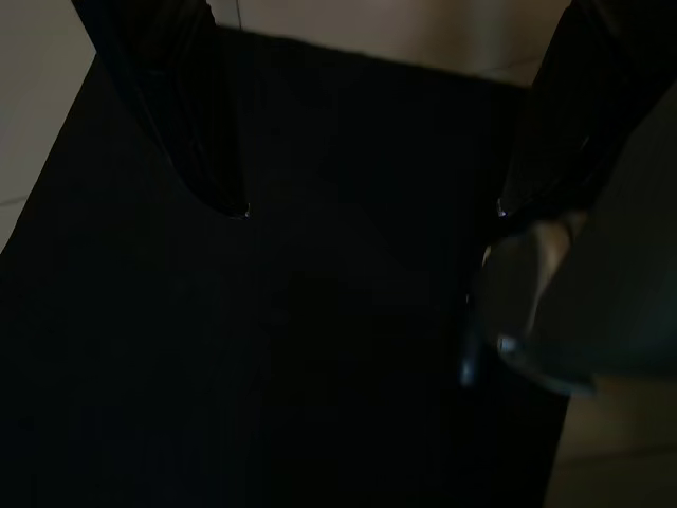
the point at (156, 109) z-depth: 7 centimeters
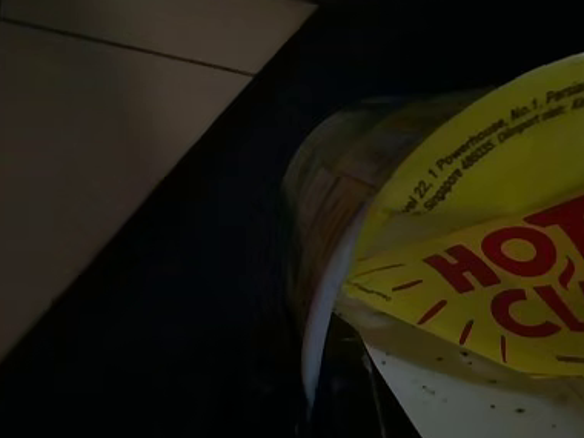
the Hot Cup noodle cup located at (527, 328) z-depth: 14 centimeters
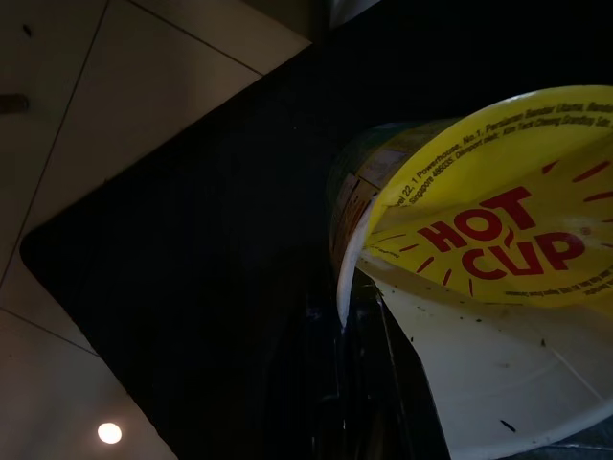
the point at (24, 208) z-depth: 67 centimeters
